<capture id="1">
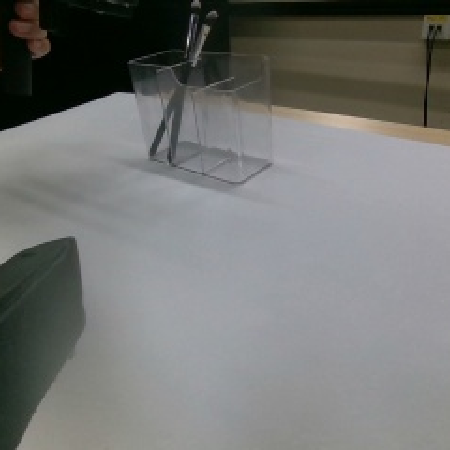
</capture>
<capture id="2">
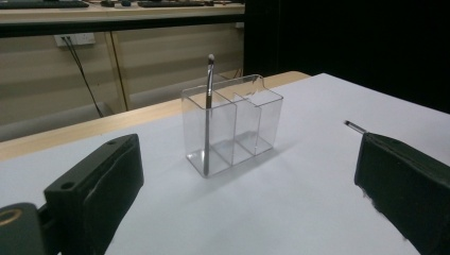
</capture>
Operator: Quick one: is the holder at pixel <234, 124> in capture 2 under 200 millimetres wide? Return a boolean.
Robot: True
